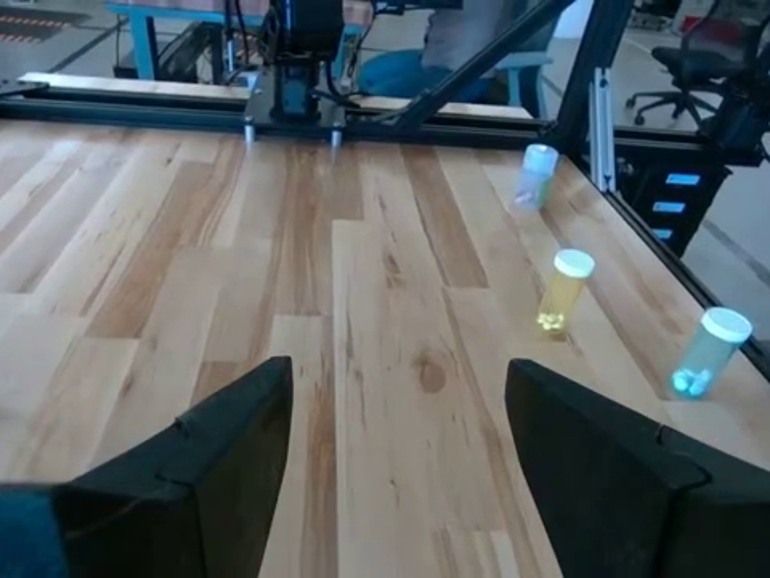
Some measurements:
Question: Would the pale bluish bottle located at <721, 334> have to shift to the right or to the left to be centred horizontally in the shot?
Answer: Left

Question: If the robot picked up the yellow bottle located at <575, 264>, would it need to carry it left or right to reach the pale bluish bottle located at <721, 334>?
Answer: Right

